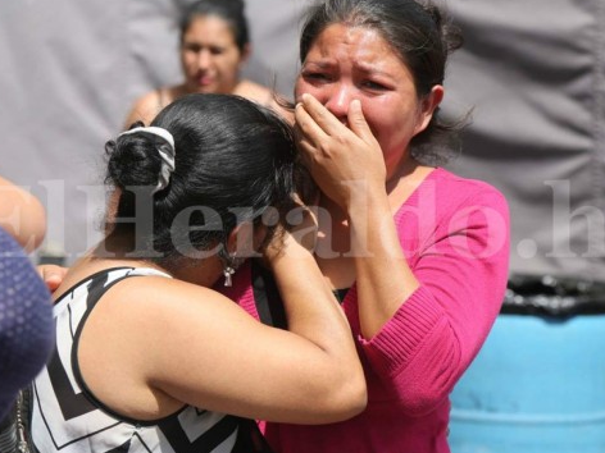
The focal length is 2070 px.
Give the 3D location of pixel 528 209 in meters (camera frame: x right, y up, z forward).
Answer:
(1.01, 0.08, 9.23)

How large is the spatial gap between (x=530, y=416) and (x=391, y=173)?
2.74 metres

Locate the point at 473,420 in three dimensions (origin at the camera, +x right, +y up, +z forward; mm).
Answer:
(583, -661, 7029)

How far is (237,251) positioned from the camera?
12.7ft

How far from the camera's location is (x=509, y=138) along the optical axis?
9.16 metres

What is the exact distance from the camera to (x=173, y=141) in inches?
145

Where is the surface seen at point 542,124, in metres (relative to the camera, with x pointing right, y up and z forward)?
(1.06, 0.45, 9.10)

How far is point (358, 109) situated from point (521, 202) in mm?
5380

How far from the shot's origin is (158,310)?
3381 mm

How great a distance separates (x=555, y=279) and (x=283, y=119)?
3994 mm

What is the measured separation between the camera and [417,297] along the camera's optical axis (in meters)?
3.64

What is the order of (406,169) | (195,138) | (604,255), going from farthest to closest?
(604,255) → (406,169) → (195,138)

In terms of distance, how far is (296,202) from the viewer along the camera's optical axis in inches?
160

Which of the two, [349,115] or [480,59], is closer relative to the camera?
[349,115]

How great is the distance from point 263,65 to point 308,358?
6483mm

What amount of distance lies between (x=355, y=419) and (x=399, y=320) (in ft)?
1.22

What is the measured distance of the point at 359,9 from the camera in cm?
411

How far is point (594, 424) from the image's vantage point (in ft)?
23.2

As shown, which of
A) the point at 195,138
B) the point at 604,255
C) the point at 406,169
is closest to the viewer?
the point at 195,138

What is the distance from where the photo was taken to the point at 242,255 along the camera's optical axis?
3933mm

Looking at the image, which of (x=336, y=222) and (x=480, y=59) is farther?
(x=480, y=59)

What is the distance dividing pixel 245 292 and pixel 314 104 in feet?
1.31

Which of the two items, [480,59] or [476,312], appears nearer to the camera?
[476,312]
